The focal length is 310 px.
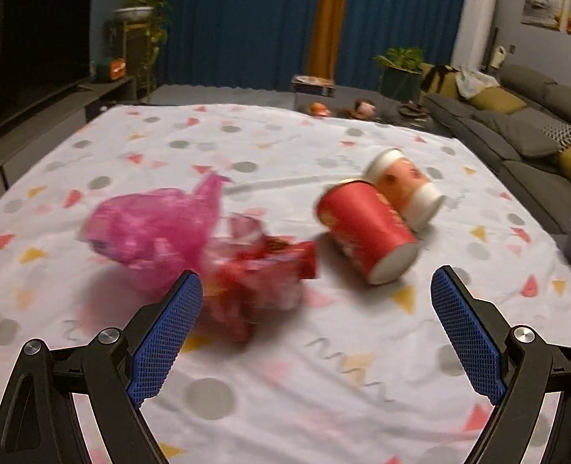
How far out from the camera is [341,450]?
151mm

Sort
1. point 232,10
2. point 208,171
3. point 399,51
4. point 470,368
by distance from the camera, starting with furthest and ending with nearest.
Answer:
point 232,10 > point 399,51 > point 208,171 > point 470,368

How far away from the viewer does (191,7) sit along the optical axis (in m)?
2.442

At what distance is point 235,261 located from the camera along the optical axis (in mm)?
185

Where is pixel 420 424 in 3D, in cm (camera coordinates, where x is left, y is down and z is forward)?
(-8.4, 13.2, 16.1)

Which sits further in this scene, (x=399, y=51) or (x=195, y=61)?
(x=195, y=61)

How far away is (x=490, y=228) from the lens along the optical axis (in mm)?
343

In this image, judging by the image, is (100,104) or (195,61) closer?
(100,104)

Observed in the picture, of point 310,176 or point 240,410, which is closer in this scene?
point 240,410

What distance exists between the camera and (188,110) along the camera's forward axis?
0.550 meters

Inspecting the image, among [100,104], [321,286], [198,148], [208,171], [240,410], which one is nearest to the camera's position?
[240,410]

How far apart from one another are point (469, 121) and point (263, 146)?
1.878 m

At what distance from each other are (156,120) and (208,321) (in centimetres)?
42.9

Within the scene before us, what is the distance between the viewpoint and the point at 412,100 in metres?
1.213

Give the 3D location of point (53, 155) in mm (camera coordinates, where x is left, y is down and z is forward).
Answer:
(377, -104, 381)

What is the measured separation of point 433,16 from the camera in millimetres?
2403

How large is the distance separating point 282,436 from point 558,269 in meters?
0.376

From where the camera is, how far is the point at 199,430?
0.155 meters

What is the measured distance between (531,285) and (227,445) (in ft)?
1.092

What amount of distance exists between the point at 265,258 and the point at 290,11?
10.431ft

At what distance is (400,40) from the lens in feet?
8.608

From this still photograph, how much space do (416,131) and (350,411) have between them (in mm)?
586

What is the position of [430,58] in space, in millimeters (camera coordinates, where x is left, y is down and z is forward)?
(-1579, -1884, 2718)
